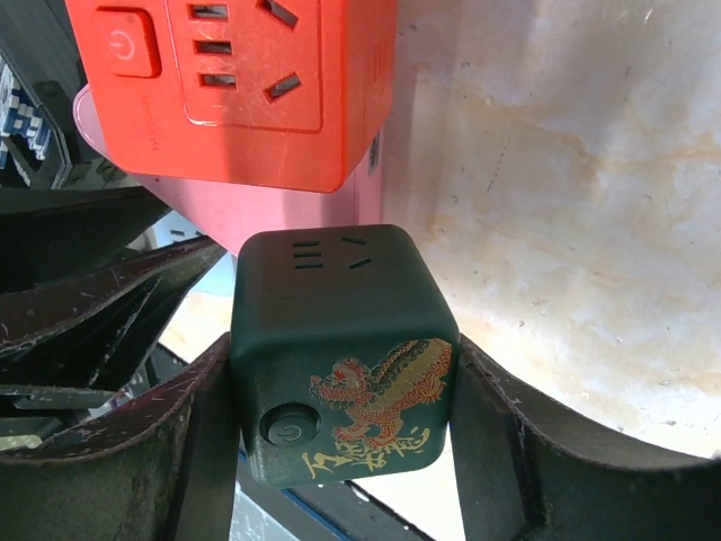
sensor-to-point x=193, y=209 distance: 187 millimeters.
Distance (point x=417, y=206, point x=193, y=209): 87 millimeters.
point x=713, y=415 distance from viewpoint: 161 millimeters.
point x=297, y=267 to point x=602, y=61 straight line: 103 millimeters.
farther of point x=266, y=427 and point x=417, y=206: Point x=417, y=206.
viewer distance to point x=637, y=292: 158 millimeters.
